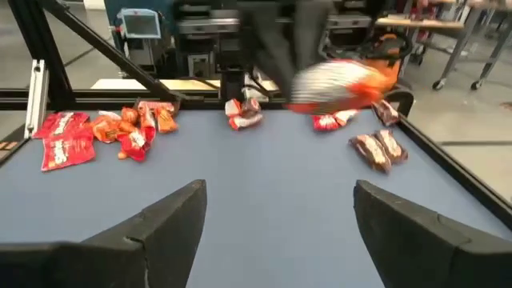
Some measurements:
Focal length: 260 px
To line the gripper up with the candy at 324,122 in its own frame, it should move 12.3 centimetres to the right and 8.6 centimetres down.
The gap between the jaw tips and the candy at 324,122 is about 43.9 centimetres.
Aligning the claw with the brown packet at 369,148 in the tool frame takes 18.3 centimetres to the right and 10.8 centimetres down.
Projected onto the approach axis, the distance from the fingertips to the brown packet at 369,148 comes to 32.4 centimetres.
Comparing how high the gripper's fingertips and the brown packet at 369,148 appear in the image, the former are lower.
